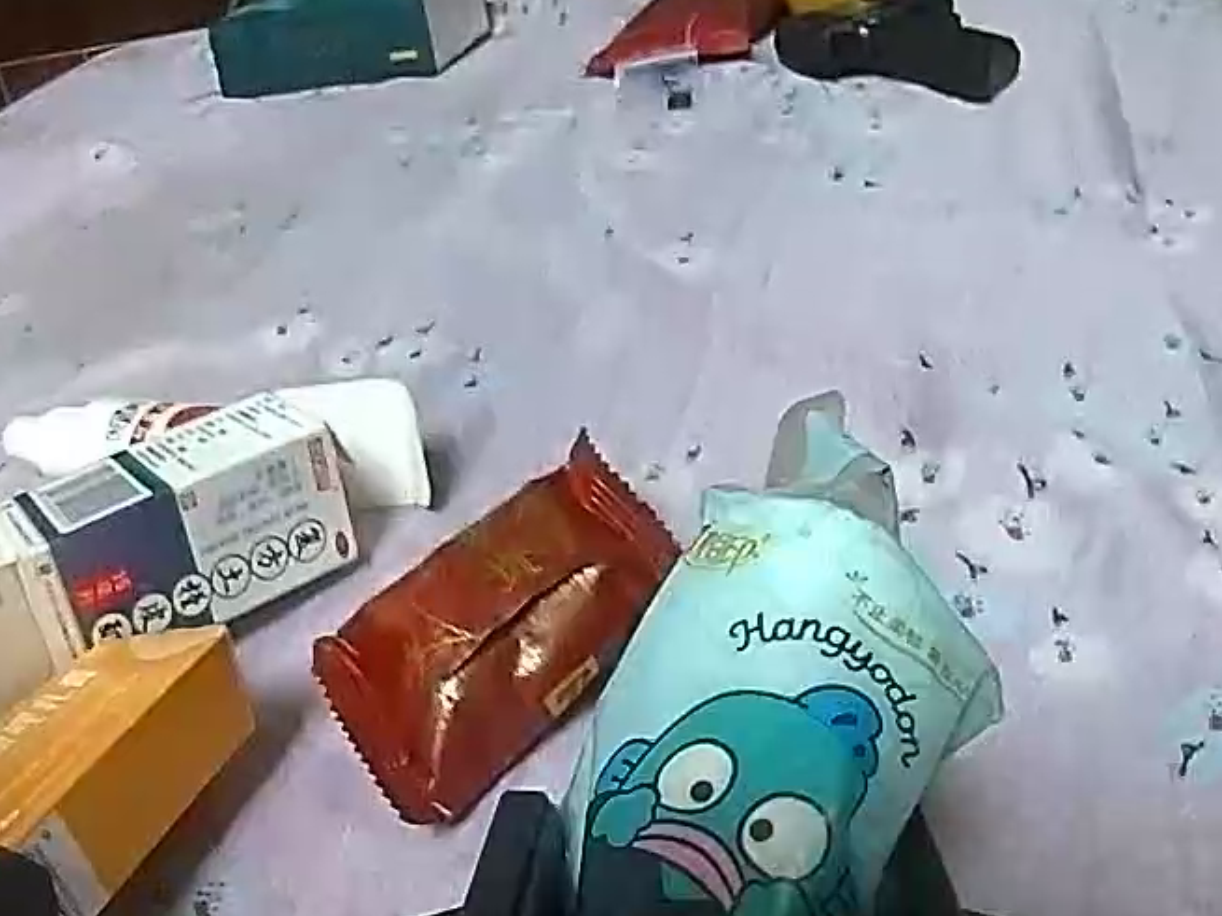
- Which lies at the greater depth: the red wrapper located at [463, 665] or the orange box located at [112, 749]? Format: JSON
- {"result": "red wrapper"}
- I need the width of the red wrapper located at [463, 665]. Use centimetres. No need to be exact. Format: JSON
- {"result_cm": 4}
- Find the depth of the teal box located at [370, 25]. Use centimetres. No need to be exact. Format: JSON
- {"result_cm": 57}
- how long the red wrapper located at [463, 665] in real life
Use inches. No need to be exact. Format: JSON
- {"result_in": 3}
